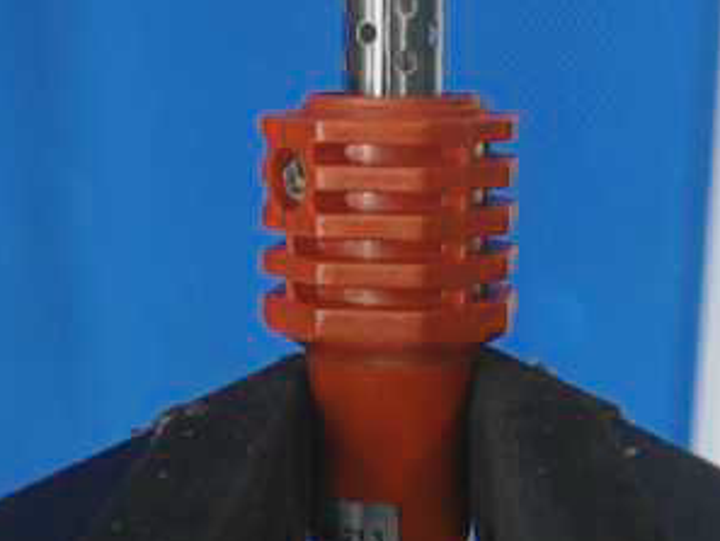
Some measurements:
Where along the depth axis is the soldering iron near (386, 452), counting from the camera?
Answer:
5.8 in
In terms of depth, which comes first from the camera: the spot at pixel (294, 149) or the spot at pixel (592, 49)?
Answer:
the spot at pixel (294, 149)
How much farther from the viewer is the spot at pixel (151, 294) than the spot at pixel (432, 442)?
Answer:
5.4 in
